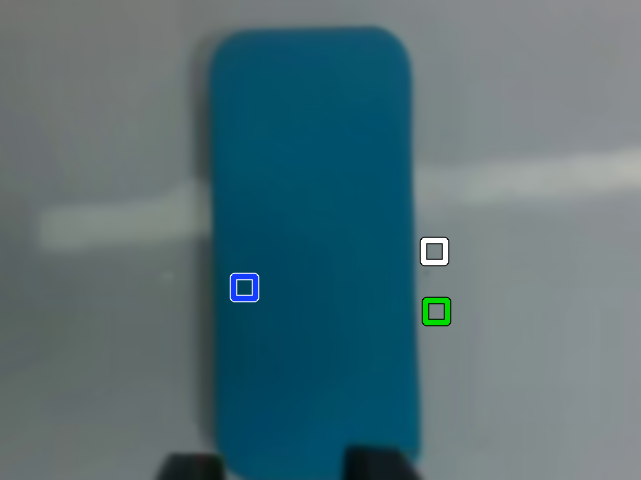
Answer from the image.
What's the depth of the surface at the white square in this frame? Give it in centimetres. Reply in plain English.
The picture puts the surface at the white square at a depth of 29.9 centimetres.
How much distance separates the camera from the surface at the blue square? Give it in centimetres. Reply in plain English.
The estimated depth of the surface at the blue square from the camera is 28.0 centimetres.
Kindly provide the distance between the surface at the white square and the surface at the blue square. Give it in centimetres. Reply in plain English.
The estimated distance from the surface at the blue square to the surface at the white square is 5.4 centimetres.
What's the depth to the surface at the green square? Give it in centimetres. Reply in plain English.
The estimated depth of the surface at the green square from the camera is 29.6 centimetres.
